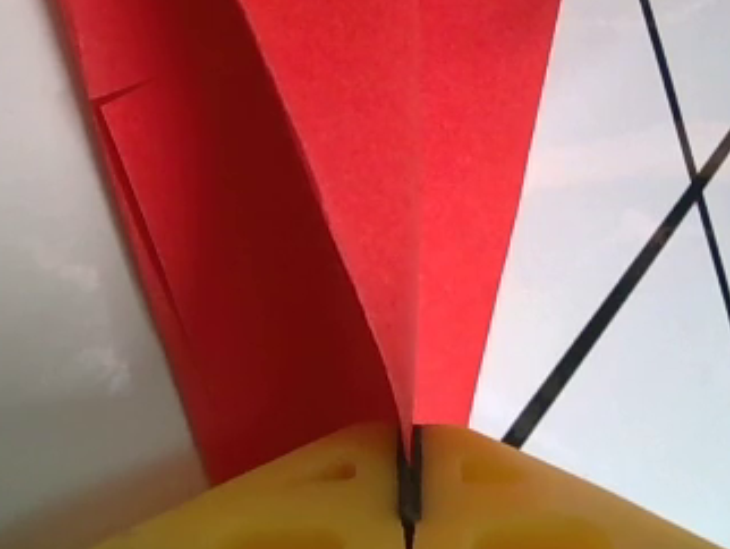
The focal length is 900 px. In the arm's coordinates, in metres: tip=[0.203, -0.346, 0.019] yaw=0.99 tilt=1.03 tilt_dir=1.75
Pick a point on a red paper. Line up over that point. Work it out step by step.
Red paper: pixel (334, 116)
Where the gripper would land: (334, 458)
Error right in the image ≈ -0.007 m
Error up in the image ≈ 0.037 m
Image right, in the arm's axes = (cos(yaw), sin(yaw)) = (cos(0.99), sin(0.99)) = (0.549, 0.836)
Image up, in the arm's axes = (-sin(yaw), cos(yaw)) = (-0.836, 0.549)
Move = error right * image right + error up * image up = -0.007 * (0.549, 0.836) + 0.037 * (-0.836, 0.549) = (-0.035, 0.014) m
Goal = tip + move = (0.203, -0.346) + (-0.035, 0.014) = (0.168, -0.332) m
Distance to move = sqrt((-0.035)^2 + 0.014^2) = 0.038 m
Lined up before the move (within 0.02 m)? 0.038 >= 0.02, so no
